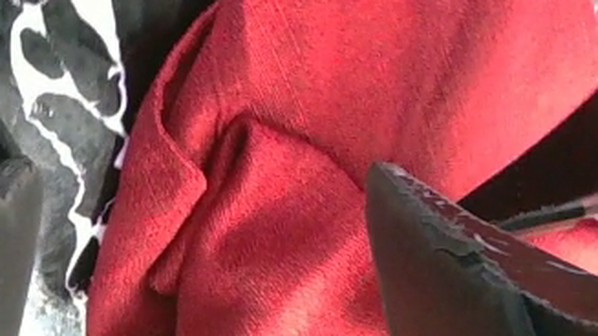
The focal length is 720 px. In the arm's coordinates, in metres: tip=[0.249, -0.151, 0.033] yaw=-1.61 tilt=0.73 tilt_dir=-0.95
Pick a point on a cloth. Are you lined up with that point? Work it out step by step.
Cloth: at (406, 22)
Spot straight below the gripper: (165, 143)
Gap right in the picture: about 0.078 m
Gap up in the picture: about 0.014 m
Picture right, in the arm's axes = (cos(yaw), sin(yaw)) = (cos(-1.61), sin(-1.61)) = (-0.039, -0.999)
Picture up, in the arm's axes = (-sin(yaw), cos(yaw)) = (0.999, -0.039)
Move = gap right * picture right + gap up * picture up = 0.078 * (-0.039, -0.999) + 0.014 * (0.999, -0.039) = (0.011, -0.078) m
Target = tip + move = (0.249, -0.151) + (0.011, -0.078) = (0.260, -0.229) m
Length of the move = sqrt(0.011^2 + (-0.078)^2) = 0.079 m
Lined up (within 0.02 m)? 0.079 >= 0.02, so no
